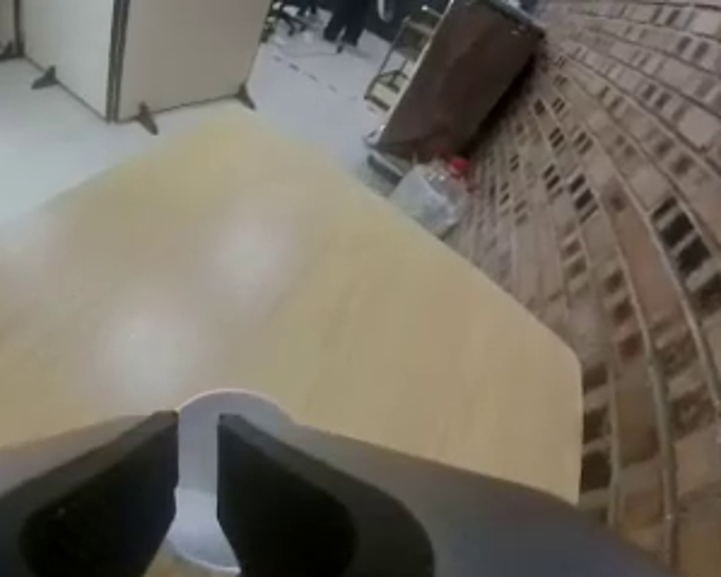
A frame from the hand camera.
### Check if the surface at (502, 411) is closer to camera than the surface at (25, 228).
no

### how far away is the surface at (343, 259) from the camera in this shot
390 millimeters

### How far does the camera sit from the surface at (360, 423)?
298 millimeters

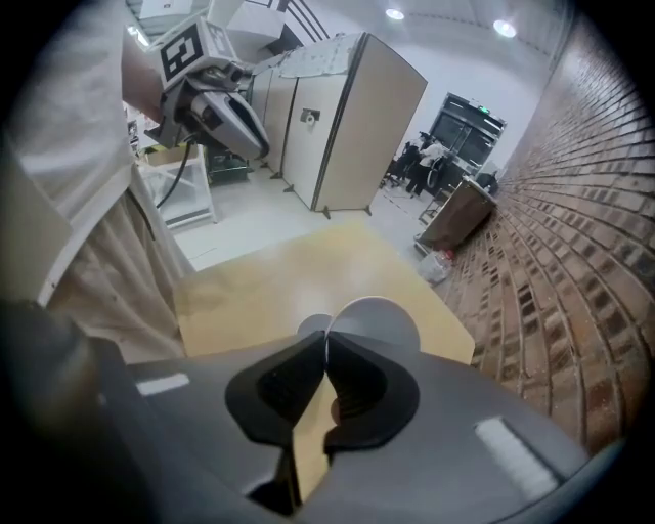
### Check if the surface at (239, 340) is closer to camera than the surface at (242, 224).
yes

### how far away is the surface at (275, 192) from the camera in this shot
1902 millimeters

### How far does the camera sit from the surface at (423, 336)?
330 millimeters

